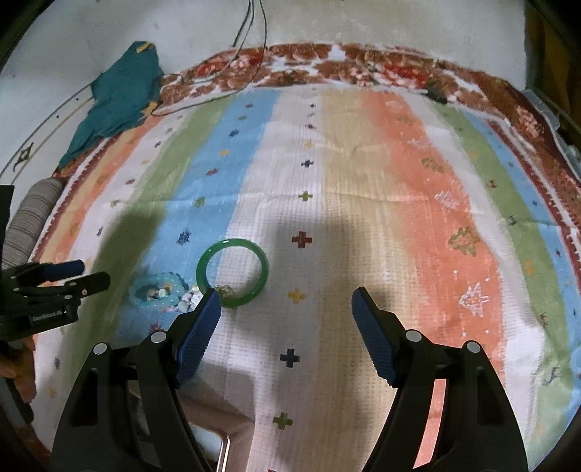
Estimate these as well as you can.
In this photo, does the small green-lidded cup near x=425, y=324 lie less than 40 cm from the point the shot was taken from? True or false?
This photo doesn't show any small green-lidded cup.
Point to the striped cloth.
x=363, y=189
